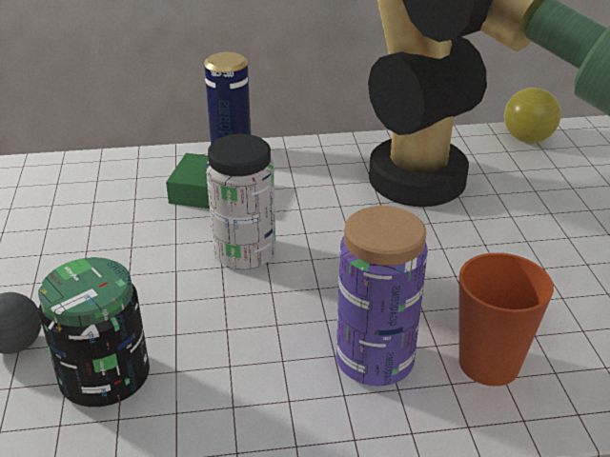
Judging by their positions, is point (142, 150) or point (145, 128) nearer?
point (142, 150)

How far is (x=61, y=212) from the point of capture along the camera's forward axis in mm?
893

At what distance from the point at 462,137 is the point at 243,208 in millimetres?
412

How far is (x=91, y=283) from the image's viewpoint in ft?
2.03

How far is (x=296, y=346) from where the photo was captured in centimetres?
71.5

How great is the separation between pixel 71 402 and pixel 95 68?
0.77 m

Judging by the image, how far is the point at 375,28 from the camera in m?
1.31

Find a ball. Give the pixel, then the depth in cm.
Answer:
(532, 115), 98.0 cm

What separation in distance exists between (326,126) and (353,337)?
81.8 cm

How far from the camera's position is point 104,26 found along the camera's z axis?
1245mm

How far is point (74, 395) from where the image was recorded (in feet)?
2.11

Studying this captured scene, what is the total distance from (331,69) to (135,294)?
0.81 meters

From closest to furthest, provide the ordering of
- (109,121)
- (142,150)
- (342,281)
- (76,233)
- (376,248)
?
(376,248) → (342,281) → (76,233) → (142,150) → (109,121)

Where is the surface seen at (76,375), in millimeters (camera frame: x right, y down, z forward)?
(-188, 121, 625)

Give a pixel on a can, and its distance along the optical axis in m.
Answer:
(227,94), 0.922 m

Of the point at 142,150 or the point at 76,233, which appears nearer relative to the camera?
the point at 76,233

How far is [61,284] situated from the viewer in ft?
2.03

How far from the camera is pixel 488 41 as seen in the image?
53.41 inches

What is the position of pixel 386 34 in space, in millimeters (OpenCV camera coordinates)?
(91, -216, 848)
